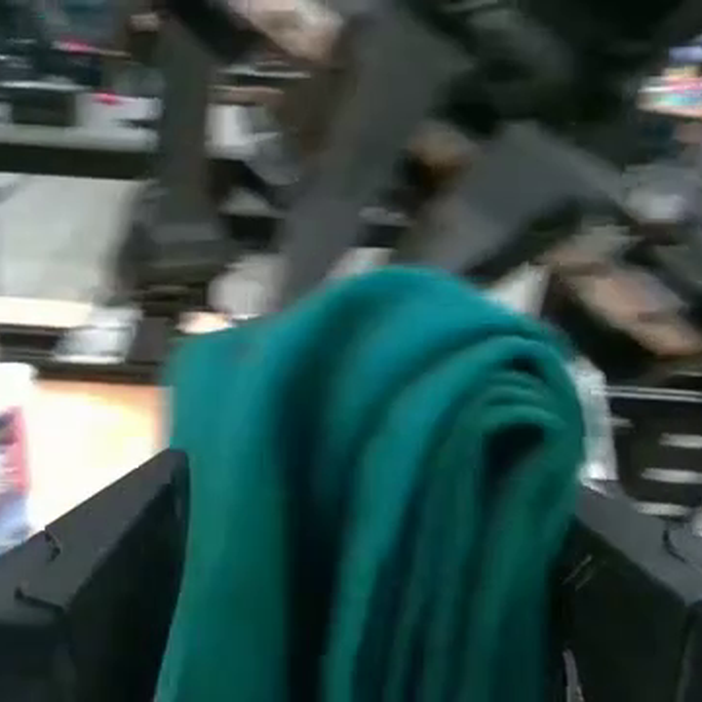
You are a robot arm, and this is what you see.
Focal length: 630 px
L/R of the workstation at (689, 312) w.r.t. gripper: Right
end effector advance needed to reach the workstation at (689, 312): 0.054 m
